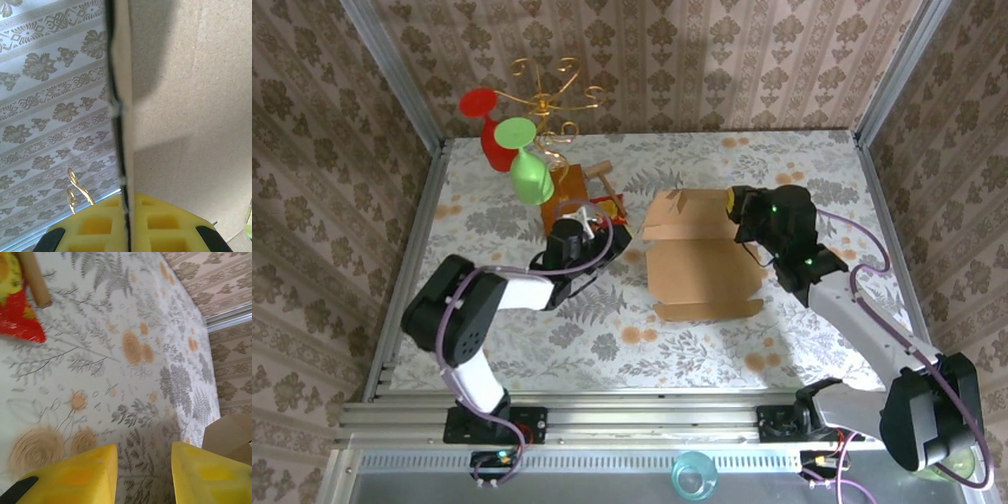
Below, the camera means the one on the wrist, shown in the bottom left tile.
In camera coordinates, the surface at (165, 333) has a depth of 37.8 cm.
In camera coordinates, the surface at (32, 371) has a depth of 15.5 cm.
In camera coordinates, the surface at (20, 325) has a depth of 13.7 cm.
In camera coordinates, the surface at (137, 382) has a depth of 27.0 cm.
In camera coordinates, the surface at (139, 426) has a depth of 25.3 cm.
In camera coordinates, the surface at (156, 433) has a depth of 28.4 cm.
